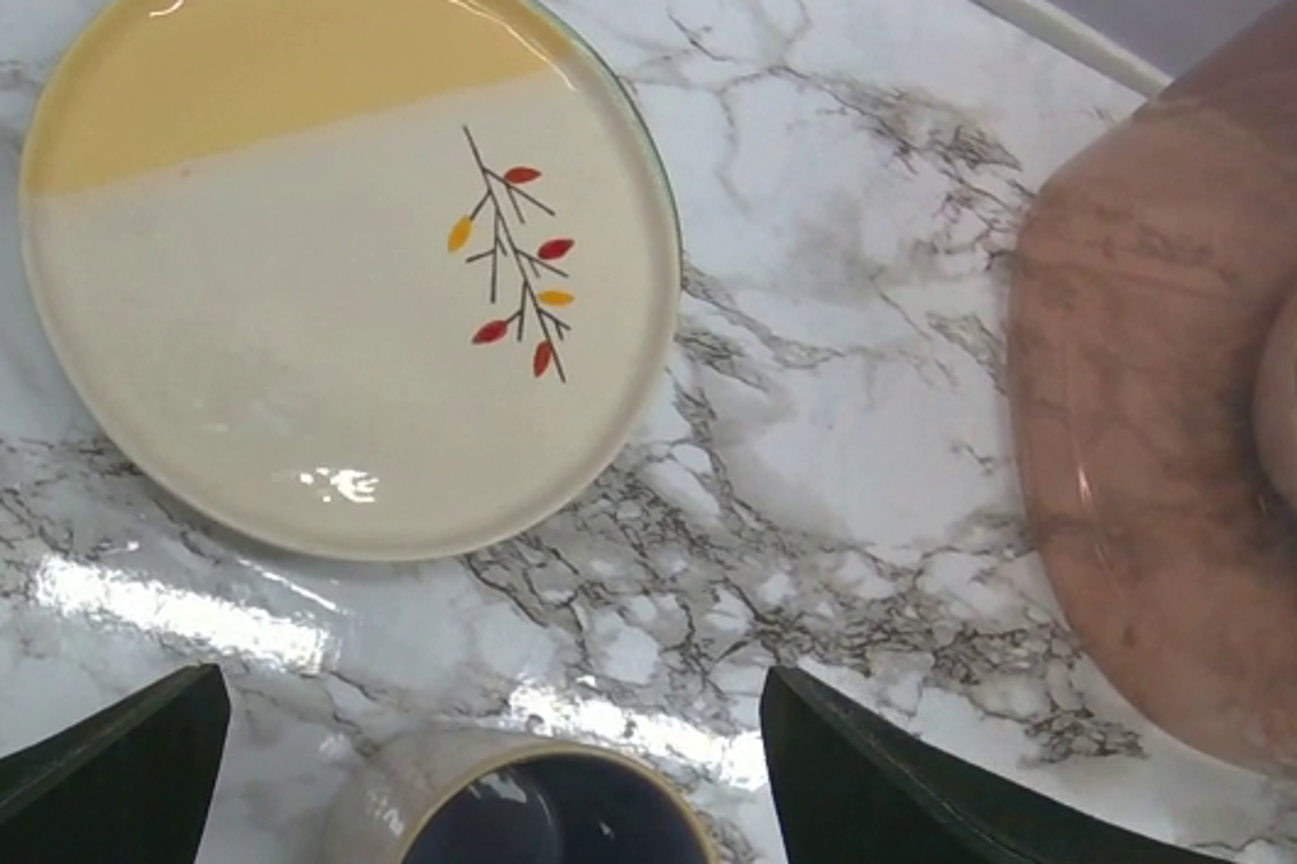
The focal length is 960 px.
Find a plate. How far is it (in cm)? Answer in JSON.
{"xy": [348, 228], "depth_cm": 30.9}
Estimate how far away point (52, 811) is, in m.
0.098
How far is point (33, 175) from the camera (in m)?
0.276
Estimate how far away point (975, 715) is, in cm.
40.3
